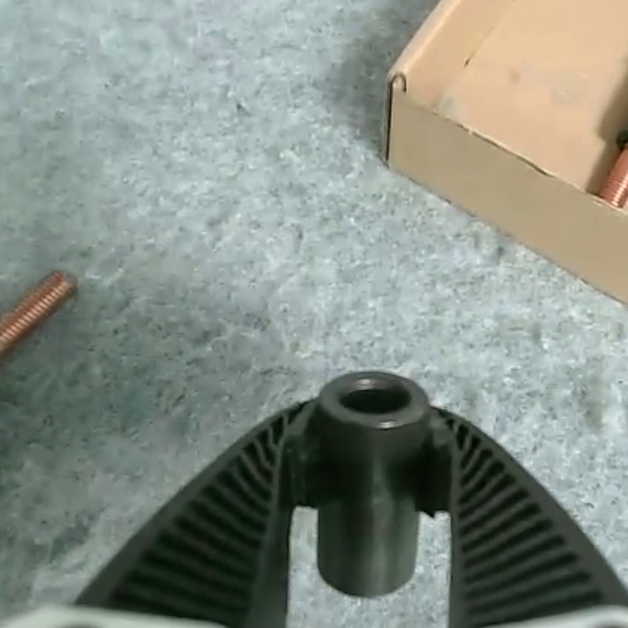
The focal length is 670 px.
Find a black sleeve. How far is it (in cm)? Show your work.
Location: (366, 481)
Edge pixels: (372, 371), (372, 597)
Size in pixels = 597 - 371 = 226 px
True size: about 4.2 cm
Distance = focal length * true size / size in pixels = 670 * 4.2 / 226 = 12.5 cm
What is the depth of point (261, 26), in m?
0.259
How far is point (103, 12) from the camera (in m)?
0.256
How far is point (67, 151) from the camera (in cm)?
23.5
